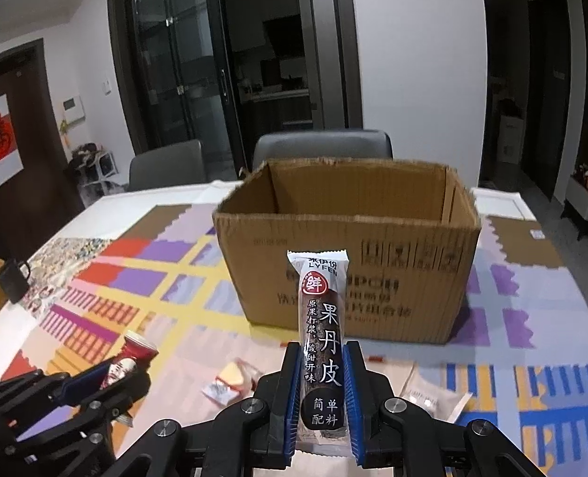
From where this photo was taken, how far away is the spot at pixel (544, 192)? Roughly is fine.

2.02 metres.

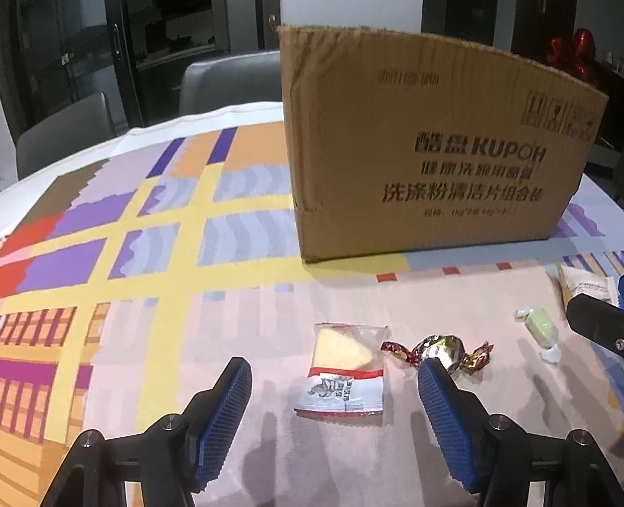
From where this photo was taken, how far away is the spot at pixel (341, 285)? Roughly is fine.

0.20 metres.

